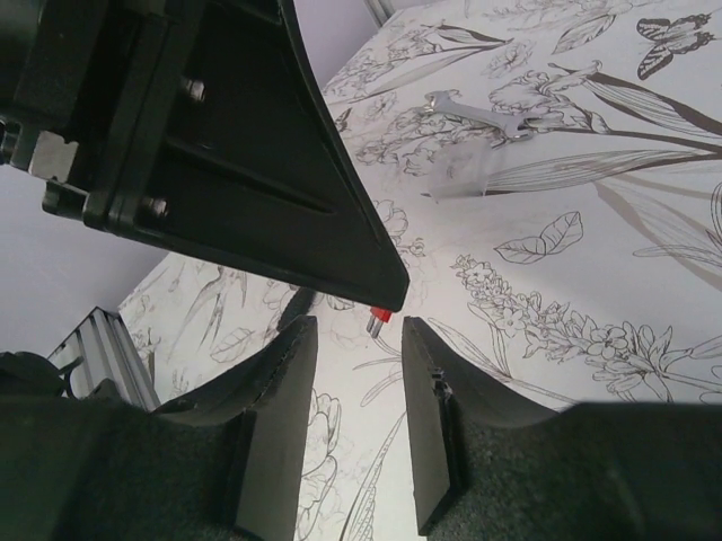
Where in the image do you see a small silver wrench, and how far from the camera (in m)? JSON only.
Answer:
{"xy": [480, 116], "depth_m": 0.467}

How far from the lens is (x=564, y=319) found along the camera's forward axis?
285mm

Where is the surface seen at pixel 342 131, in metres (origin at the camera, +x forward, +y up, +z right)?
(0.623, 0.200, -0.031)

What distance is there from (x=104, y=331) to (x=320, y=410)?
0.456 meters

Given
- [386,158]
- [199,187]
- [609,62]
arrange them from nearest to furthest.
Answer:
[199,187] < [609,62] < [386,158]

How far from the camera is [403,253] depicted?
15.95 inches

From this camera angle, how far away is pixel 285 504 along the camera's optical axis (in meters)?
0.090

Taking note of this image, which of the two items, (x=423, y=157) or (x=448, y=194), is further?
(x=423, y=157)

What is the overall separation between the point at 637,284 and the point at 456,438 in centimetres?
26.5

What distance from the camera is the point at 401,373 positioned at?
0.328 m

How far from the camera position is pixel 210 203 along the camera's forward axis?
11.5 cm

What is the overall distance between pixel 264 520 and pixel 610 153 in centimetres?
36.8

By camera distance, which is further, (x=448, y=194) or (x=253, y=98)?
(x=448, y=194)

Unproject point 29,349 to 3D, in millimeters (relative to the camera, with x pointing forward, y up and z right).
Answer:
(684, -120, -522)

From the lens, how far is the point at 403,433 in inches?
11.71

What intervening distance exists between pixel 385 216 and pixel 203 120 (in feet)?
1.129

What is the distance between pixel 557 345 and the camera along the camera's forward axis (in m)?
0.277

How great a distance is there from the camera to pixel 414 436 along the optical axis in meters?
0.109
